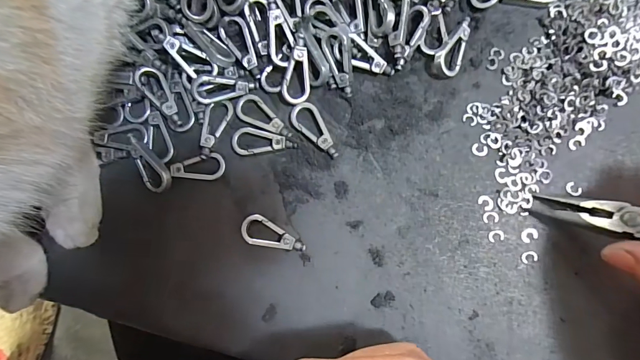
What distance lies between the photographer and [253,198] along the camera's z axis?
207 millimetres

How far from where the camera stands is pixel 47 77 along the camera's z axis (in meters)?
0.127

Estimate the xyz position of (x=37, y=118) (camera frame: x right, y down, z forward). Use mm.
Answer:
(-103, -23, 132)

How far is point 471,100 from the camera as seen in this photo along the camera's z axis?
8.05 inches

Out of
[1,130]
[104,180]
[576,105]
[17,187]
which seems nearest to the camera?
[1,130]

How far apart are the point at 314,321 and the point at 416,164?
103 millimetres

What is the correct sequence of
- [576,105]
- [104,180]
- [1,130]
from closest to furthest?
[1,130]
[576,105]
[104,180]

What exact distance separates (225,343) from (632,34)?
277 mm

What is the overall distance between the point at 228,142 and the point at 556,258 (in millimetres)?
188

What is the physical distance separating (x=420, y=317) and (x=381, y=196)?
6.7cm

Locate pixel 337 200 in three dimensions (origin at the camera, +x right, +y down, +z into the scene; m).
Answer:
(0.010, 0.012, 0.203)

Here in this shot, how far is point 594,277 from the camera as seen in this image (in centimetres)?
18.7

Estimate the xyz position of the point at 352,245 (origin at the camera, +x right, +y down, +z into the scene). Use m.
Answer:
(0.018, 0.036, 0.200)

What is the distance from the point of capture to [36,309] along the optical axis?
845 millimetres

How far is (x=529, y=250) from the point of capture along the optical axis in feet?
0.627

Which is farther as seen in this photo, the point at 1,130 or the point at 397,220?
the point at 397,220

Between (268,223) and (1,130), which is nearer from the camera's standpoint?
(1,130)

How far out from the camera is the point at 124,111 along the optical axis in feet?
0.705

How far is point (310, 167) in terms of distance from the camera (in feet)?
0.677

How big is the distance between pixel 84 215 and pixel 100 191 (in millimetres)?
20

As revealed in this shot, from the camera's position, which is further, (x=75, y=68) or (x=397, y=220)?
(x=397, y=220)

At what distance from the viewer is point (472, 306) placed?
0.625 feet
